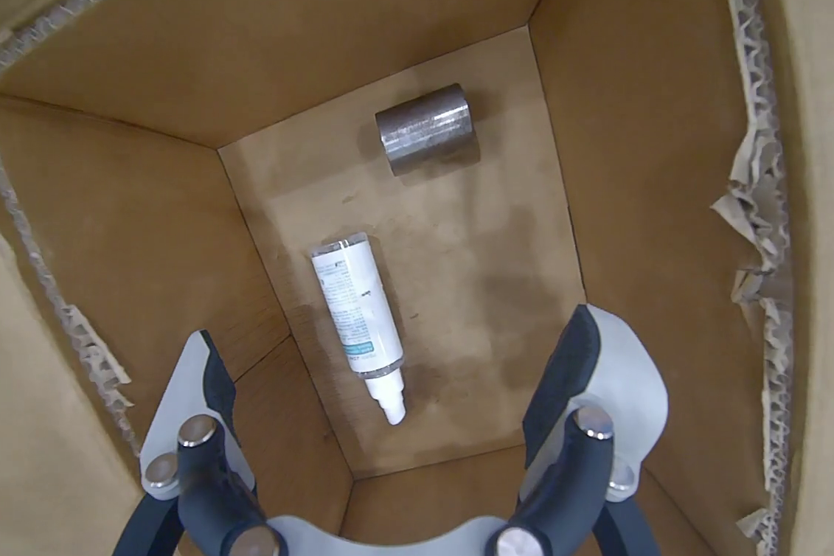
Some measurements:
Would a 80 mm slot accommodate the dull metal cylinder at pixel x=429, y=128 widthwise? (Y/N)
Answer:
Y.
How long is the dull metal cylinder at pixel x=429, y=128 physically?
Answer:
Around 53 mm.
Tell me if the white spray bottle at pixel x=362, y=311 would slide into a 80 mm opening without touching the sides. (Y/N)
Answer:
Y.
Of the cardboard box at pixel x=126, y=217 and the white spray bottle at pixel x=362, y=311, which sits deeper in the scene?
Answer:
The white spray bottle.
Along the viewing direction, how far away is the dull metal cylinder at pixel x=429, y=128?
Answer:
Around 199 mm.
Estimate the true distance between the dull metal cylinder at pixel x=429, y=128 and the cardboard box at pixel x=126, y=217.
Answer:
Around 158 mm.
